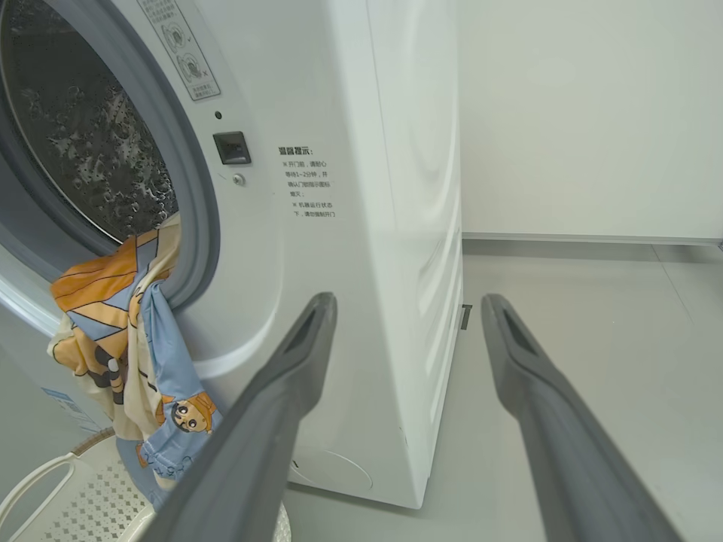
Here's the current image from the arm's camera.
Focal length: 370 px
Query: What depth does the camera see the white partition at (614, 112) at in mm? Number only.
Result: 645
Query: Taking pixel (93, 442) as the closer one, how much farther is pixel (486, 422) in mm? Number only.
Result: 81
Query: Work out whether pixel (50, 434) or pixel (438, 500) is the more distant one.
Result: pixel (50, 434)
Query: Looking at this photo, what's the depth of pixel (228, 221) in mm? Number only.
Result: 293
